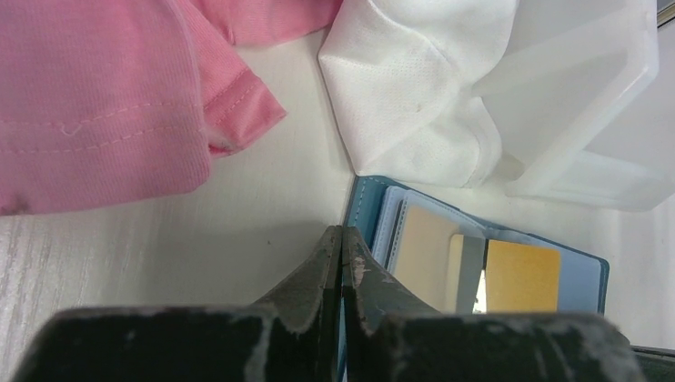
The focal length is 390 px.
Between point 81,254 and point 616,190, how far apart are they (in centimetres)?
22.6

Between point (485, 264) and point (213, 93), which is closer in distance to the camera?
point (213, 93)

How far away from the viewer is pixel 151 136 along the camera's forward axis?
0.090 m

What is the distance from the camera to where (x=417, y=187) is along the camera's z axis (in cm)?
17.4

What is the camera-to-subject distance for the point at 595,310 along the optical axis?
0.761 feet

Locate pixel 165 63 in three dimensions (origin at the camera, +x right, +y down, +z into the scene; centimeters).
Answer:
(-3.7, -2.8, 8.5)

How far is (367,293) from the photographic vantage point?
8.5 centimetres

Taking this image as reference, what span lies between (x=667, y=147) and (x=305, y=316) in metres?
0.227

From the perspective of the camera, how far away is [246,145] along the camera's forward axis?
0.433 feet

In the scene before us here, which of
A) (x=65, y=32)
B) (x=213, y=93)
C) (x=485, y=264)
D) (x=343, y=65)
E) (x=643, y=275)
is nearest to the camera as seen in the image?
(x=65, y=32)

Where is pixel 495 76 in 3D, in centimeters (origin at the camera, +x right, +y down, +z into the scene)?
(7.3, -5.3, 17.9)

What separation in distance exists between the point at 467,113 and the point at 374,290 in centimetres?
12.3

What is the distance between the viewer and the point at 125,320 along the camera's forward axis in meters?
0.034

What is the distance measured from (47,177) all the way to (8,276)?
0.126 feet

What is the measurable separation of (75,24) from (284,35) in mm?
79

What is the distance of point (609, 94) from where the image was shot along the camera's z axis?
13.4 centimetres

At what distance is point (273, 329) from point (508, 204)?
0.642 ft

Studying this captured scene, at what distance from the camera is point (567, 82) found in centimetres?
14.9

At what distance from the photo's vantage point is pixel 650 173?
0.196 m

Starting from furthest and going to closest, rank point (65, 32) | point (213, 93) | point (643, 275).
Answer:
1. point (643, 275)
2. point (213, 93)
3. point (65, 32)

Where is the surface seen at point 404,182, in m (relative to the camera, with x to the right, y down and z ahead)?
(0.029, -0.004, 0.171)

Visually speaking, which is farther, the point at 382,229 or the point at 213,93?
the point at 382,229

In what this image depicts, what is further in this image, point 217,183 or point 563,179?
point 563,179
